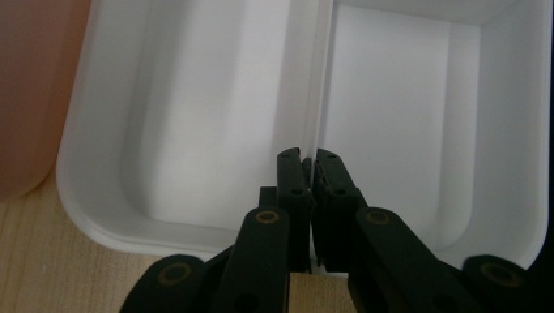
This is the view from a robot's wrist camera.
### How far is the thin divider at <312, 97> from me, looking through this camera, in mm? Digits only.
118

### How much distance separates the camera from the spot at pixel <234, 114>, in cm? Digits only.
11.9

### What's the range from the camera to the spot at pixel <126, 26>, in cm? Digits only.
10.7

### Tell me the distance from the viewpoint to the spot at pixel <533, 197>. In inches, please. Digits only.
4.1

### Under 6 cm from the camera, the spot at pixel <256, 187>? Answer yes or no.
No.

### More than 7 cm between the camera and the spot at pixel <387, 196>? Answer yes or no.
Yes.

